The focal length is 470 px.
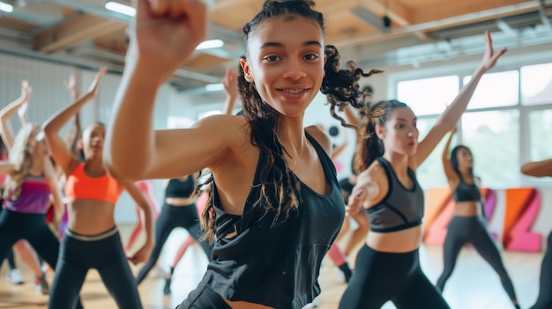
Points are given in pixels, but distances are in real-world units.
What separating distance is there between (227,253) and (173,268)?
3431 millimetres

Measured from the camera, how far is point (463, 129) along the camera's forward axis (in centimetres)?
863

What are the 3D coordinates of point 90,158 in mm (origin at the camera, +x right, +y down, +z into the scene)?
(-1158, 22, 2943)

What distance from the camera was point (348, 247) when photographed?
5.26 meters

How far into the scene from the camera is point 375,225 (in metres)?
2.36

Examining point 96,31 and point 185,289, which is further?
point 96,31

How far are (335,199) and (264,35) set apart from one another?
45cm

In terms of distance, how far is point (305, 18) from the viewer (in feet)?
3.81

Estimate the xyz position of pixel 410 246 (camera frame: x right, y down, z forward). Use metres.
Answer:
(0.65, 0.44, 2.29)

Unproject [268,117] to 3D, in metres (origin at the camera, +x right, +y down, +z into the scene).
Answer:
(-0.02, -0.09, 1.20)

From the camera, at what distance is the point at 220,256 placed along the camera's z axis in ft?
3.74

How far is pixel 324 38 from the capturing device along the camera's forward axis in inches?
49.3

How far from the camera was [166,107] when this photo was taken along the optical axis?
11766 mm

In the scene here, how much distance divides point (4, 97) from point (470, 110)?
336 inches

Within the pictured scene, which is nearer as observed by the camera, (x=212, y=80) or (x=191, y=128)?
(x=191, y=128)

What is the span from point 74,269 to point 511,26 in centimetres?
708

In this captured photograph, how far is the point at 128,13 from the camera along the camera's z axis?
594 cm

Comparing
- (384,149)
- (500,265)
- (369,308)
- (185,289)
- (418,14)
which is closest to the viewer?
(369,308)

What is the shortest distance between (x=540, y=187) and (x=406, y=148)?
256 inches

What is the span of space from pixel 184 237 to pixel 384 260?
7469 mm

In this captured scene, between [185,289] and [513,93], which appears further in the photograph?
[513,93]

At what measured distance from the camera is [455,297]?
4203mm

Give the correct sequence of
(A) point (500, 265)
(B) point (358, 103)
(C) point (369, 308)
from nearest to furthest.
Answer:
(B) point (358, 103) < (C) point (369, 308) < (A) point (500, 265)
